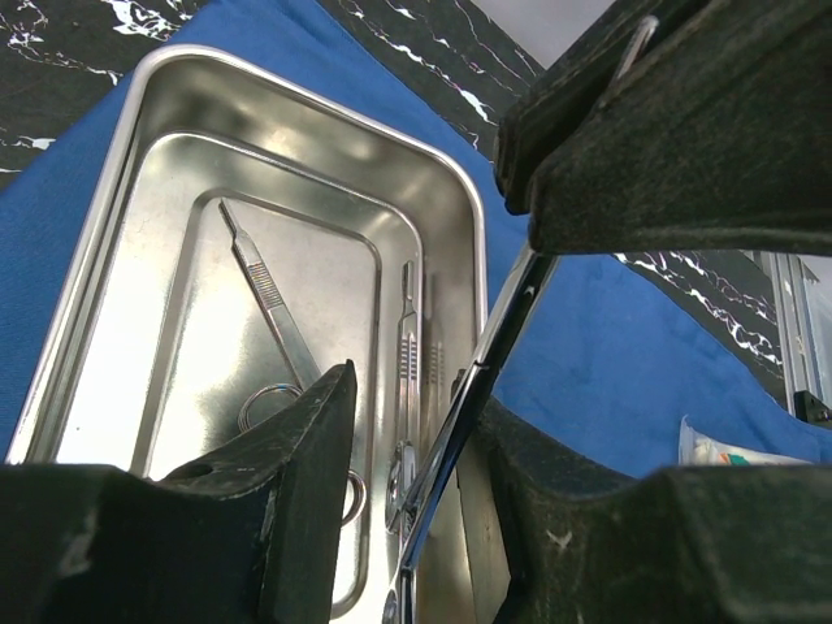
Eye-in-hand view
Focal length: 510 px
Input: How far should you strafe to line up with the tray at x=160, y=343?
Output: 9.3 cm to the left
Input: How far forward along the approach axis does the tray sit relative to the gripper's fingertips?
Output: 3.5 cm
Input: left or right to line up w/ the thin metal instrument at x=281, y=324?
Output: left
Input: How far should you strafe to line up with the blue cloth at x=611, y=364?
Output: 13.5 cm to the right
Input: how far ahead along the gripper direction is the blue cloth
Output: 10.9 cm
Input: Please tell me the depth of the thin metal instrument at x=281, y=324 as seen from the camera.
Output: 22.2 cm
